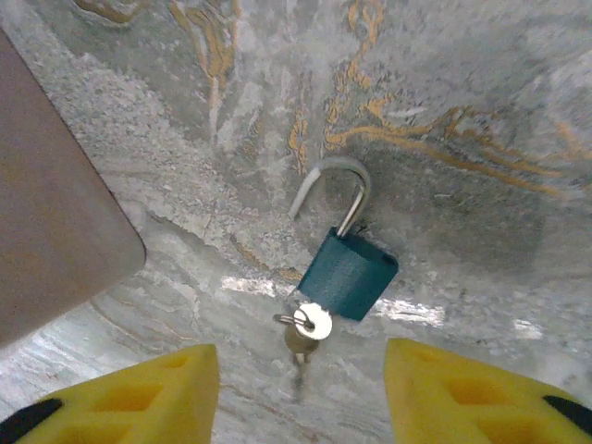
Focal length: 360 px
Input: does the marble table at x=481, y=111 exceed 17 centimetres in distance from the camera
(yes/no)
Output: no
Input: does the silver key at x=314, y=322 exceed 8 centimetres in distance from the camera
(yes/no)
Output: yes
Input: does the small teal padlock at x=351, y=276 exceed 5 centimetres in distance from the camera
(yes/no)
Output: yes
